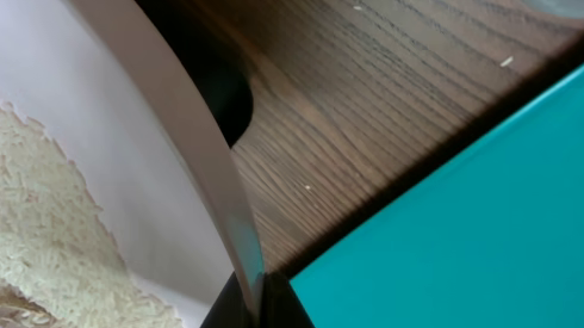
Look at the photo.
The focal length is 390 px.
> Quick one: depth of pixel 302,7 (centimetres)? Number only.
19.5
> Determine the distance from pixel 256,128 to pixel 371,161. Use centimetres. Number only.
7.2
> From where this photo was taken, how far away is pixel 322,55 (centimetres)? Number only.
20.7
> Say the depth of pixel 557,22. Use centimetres. Number only.
19.6
> Work out how far pixel 371,161 is from the camera's viewpoint. Use centimetres. Number only.
23.9
> For this image, determine the depth of pixel 256,128. Use centimetres. Number only.
23.0
> Depth check: is pixel 366,162 in front of pixel 247,19 from the camera's point of view? True or false?
False.
> If I drew a straight line from pixel 302,7 to pixel 366,162, how long would it be (centimetres)? Number only.
9.8
